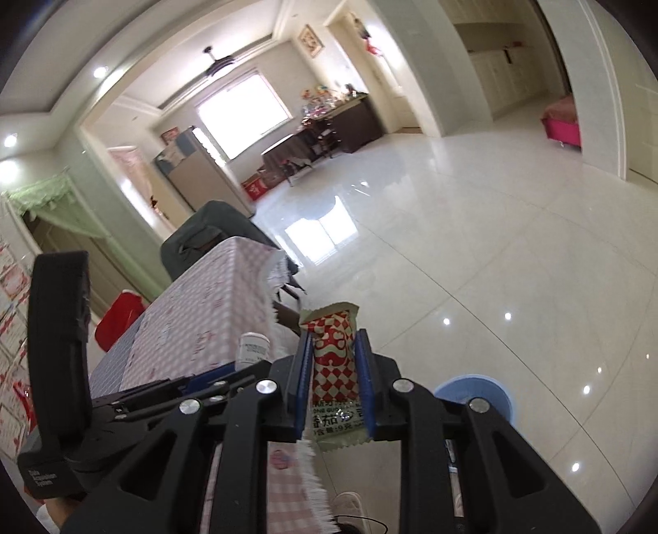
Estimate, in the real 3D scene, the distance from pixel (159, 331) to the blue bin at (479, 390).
Around 795 mm.

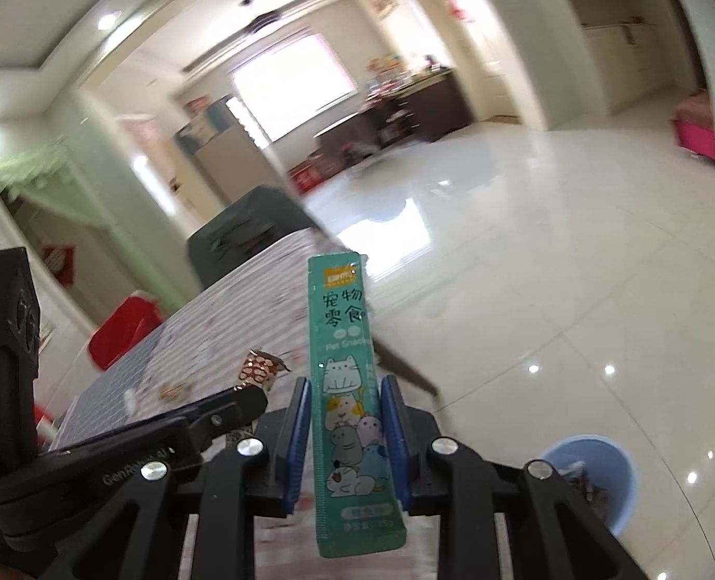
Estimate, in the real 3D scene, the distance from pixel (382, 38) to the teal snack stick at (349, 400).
Around 5588 mm.

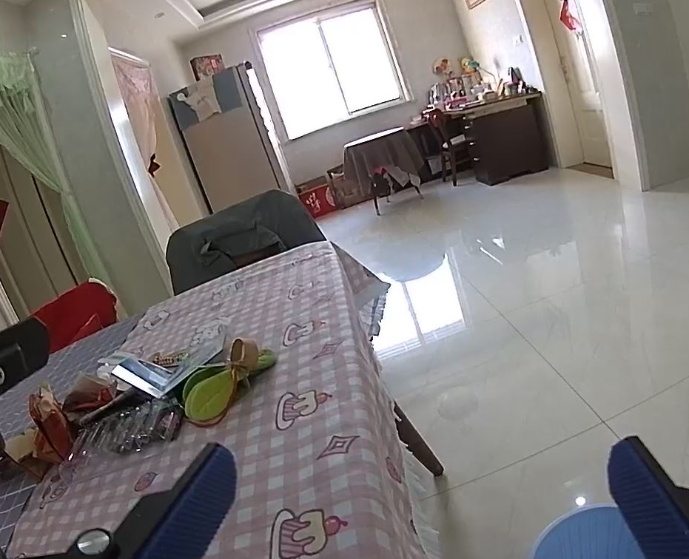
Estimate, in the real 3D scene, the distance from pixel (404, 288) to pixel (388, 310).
Around 246 mm.

